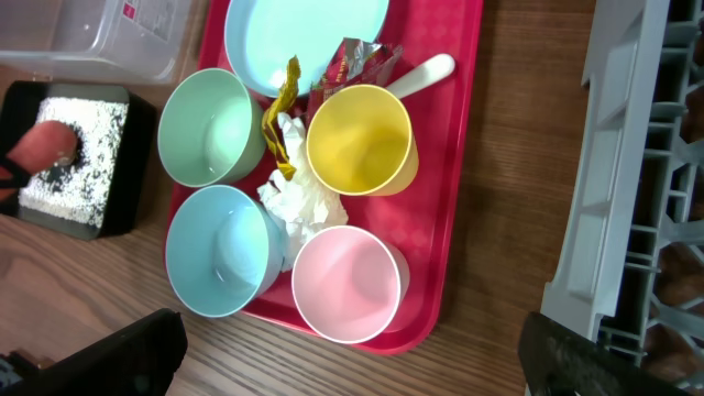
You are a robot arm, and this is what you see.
Operator: Where, left or right, would the light blue bowl at pixel [223, 240] be in a left-right mirrored copy of the picture?
A) left
B) right
Robot: B
Operator: If you index the photo as a matrix with rows counted from the top, does the yellow cup at pixel [363, 152] sit in a later row than the pink cup at pixel [350, 268]?
A) yes
B) no
Robot: B
Operator: Suppose the image is mirrored top-to-bottom; is the pink cup at pixel [350, 268] then positioned lower in it than the yellow cup at pixel [363, 152]?
A) yes
B) no
Robot: B
